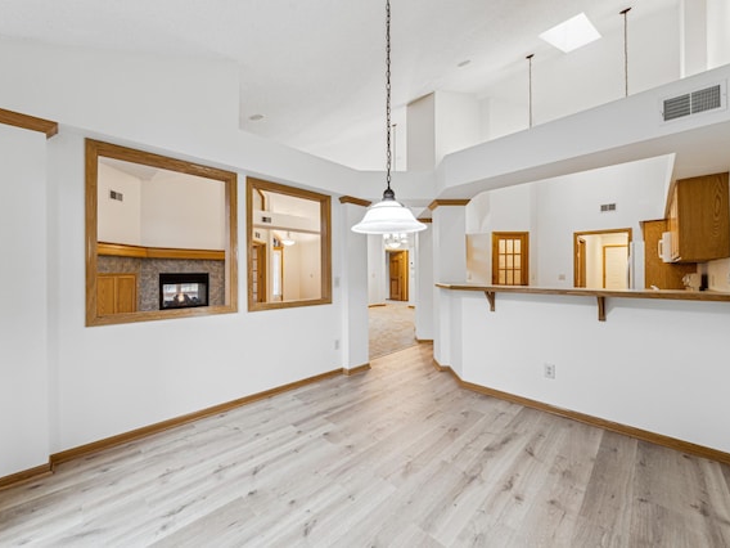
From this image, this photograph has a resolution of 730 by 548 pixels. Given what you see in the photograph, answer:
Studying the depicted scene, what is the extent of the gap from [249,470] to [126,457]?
96cm

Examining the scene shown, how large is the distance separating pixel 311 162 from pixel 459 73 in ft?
7.35

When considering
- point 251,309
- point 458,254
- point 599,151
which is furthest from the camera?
point 458,254

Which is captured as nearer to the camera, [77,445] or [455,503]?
[455,503]

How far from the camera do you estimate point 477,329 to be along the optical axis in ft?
12.1

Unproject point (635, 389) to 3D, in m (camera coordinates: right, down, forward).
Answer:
(2.17, 0.92, 2.58)

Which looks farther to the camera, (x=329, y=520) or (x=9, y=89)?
(x=9, y=89)

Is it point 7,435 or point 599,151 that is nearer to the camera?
point 7,435

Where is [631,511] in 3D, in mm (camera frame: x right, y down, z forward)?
(1455, 1291, 1755)

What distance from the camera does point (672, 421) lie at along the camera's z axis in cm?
240

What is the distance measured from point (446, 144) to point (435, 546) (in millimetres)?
4607

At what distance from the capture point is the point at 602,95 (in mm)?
4993

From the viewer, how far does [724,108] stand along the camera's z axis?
78.7 inches

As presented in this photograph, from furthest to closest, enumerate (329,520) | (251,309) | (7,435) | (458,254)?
(458,254)
(251,309)
(7,435)
(329,520)

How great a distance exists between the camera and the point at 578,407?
2.88 metres

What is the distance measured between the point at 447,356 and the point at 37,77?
4.56 m

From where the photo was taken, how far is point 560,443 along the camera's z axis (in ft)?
8.19

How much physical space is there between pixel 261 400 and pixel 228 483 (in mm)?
1375

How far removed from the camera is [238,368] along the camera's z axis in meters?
3.33

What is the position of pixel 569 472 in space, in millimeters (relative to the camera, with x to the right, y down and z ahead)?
(1344, 1298, 2117)

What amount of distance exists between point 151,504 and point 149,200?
5356 mm

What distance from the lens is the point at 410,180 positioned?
13.9ft

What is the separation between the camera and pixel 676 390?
2.39m
